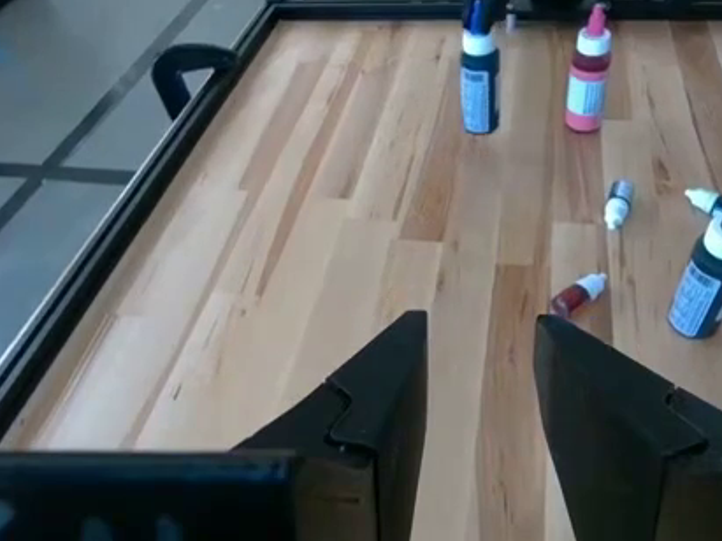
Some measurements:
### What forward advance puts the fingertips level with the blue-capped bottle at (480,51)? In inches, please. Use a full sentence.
The gripper's remaining advance to be level with the blue-capped bottle at (480,51) is 15.3 in.

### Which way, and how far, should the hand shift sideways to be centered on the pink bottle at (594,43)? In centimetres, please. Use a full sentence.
Seen from the wrist camera, the pink bottle at (594,43) is offset from the fingertips by 12.0 cm right.

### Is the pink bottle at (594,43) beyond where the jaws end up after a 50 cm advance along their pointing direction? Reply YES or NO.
NO

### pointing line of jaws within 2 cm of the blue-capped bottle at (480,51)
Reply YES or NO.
NO

